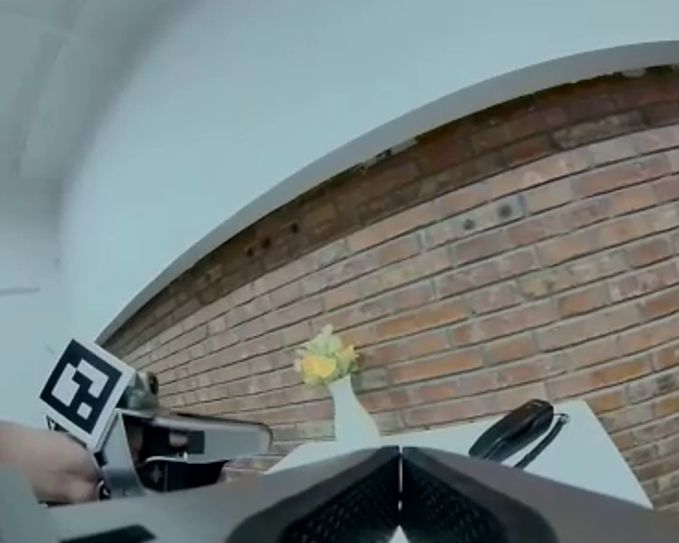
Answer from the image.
Along the viewing direction, how far away is the handset located at column 513, row 431? [cm] Number only.
35.6
What's the camera's distance to pixel column 451, row 479? [cm] Number only.
6.7
If you measured from the camera, how much farther would pixel column 235, row 309 be than pixel column 631, row 298? [cm] Number only.
55.0
